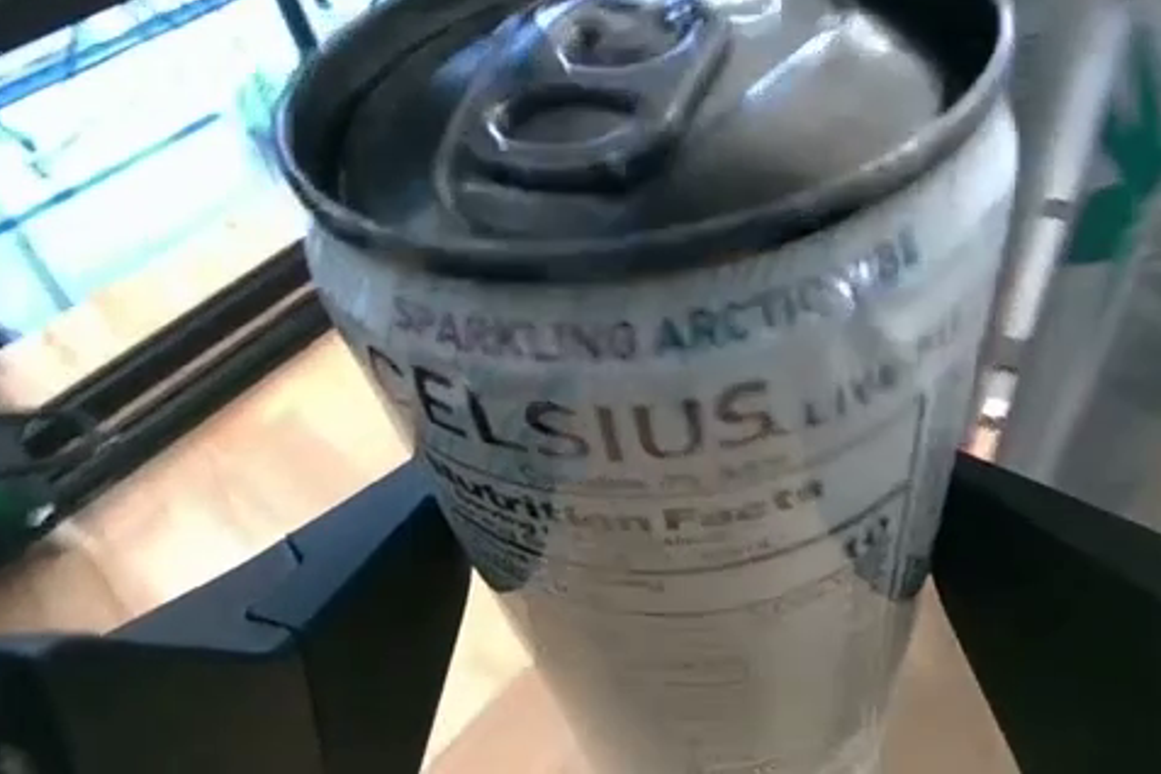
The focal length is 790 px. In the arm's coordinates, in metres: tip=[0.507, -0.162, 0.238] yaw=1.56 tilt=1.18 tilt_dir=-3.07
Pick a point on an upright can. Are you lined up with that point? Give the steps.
Upright can: pixel (663, 264)
Where the gripper would land if it went straight down: (717, 469)
Gap right in the picture ≈ 0.001 m
Gap up in the picture ≈ -0.029 m (measured parallel to the ground, though from here the point appears above the landing spot)
Picture right, in the arm's axes = (cos(yaw), sin(yaw)) = (cos(1.56), sin(1.56)) = (0.011, 1.000)
Picture up, in the arm's axes = (-sin(yaw), cos(yaw)) = (-1.000, 0.011)
Move = gap right × picture right + gap up × picture up = 0.001 × (0.011, 1.000) + (-0.029) × (-1.000, 0.011) = (0.029, 0.001) m
Goal = tip + move = (0.507, -0.162) + (0.029, 0.001) = (0.536, -0.161) m
Distance to move = √(0.029² + 0.001²) = 0.029 m
Lined up (within 0.02 m)? 0.029 ≥ 0.02, so no
